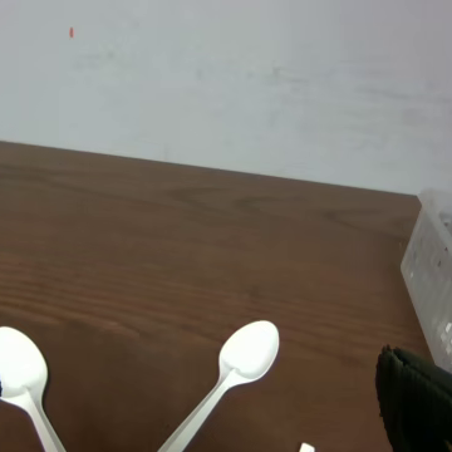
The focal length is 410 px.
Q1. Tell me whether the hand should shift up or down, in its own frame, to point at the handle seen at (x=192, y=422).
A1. Down.

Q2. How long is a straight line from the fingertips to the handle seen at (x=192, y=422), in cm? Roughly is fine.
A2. 19 centimetres.

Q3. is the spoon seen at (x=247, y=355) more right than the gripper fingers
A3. Yes.

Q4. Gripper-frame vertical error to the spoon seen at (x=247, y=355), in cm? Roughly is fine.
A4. 15 centimetres down.

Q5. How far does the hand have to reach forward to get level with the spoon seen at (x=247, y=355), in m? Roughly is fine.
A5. 0.16 metres.

